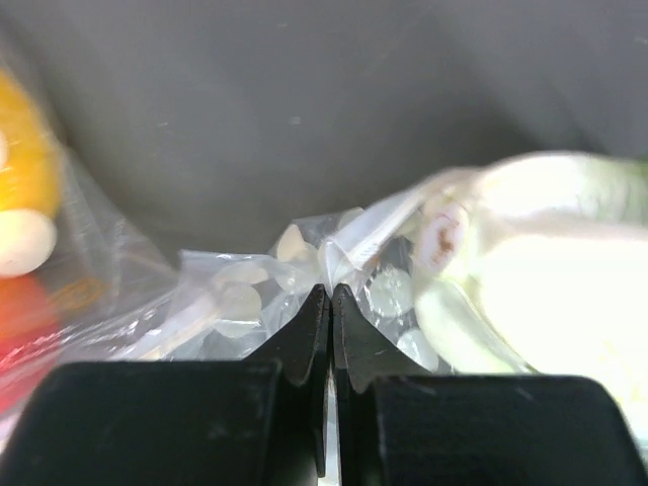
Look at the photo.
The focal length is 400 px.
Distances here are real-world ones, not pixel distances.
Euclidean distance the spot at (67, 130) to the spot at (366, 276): 16.3 cm
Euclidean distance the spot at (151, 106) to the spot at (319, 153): 8.6 cm
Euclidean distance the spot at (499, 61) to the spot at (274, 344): 19.6 cm
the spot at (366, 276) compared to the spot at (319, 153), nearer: the spot at (366, 276)
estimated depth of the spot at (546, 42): 20.8 cm
